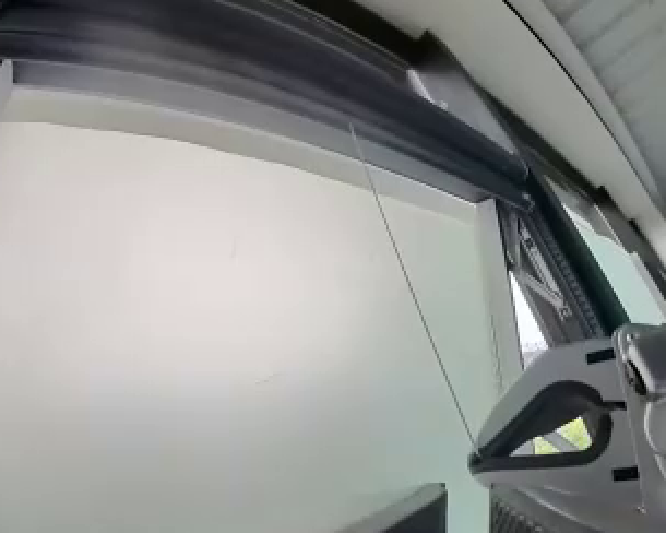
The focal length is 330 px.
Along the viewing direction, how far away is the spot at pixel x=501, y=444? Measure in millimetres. approx. 155 mm
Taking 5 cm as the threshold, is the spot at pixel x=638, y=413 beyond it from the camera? yep
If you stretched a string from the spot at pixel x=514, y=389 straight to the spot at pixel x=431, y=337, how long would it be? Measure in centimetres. approx. 35.1 cm
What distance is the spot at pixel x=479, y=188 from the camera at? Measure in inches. approx. 23.6 in
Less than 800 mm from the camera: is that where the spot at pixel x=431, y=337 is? yep
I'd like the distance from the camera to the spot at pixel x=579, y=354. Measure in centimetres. approx. 13.5 cm
